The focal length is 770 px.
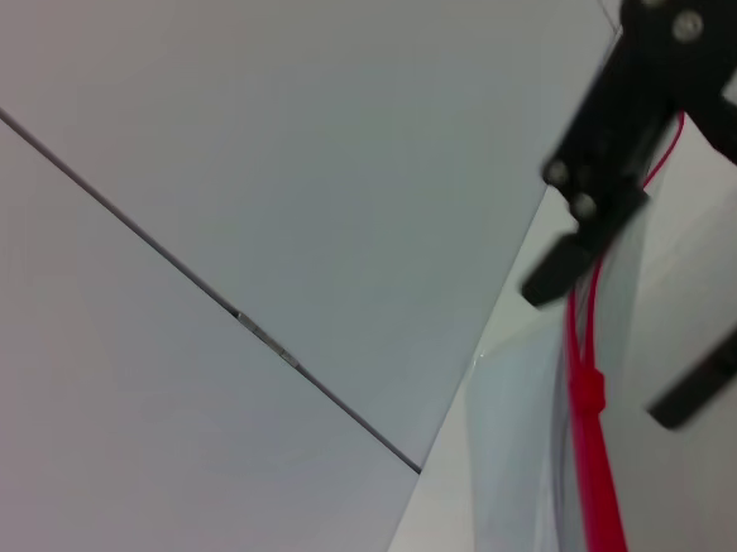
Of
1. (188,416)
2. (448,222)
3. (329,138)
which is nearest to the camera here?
(188,416)

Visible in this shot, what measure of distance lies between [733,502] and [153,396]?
252 mm

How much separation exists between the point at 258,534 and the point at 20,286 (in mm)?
162

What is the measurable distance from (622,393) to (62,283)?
27.5 cm

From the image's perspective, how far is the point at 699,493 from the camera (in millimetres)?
343

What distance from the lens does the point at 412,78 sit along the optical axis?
452 millimetres

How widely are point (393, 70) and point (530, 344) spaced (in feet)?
0.589

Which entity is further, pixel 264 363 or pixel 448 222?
pixel 448 222

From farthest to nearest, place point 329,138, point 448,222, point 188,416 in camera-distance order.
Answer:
point 448,222 → point 329,138 → point 188,416

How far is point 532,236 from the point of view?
0.526 metres

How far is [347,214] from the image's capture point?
415 mm

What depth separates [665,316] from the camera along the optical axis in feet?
1.367

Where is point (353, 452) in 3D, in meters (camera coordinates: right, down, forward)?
(-0.008, 0.095, 0.415)

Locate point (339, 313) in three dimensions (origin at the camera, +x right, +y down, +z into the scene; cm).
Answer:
(-1.6, 2.0, 41.1)

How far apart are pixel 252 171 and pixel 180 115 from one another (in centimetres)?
4.4

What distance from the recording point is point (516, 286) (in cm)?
50.3

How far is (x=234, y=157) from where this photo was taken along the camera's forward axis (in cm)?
36.6

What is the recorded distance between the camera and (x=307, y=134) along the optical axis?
39.6 centimetres

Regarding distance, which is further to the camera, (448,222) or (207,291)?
(448,222)

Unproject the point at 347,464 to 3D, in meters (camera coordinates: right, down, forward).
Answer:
(-0.011, 0.100, 0.412)

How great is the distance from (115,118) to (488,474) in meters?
0.261

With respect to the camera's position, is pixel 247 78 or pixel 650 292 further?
pixel 650 292

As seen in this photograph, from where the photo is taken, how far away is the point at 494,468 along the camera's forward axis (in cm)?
41.9
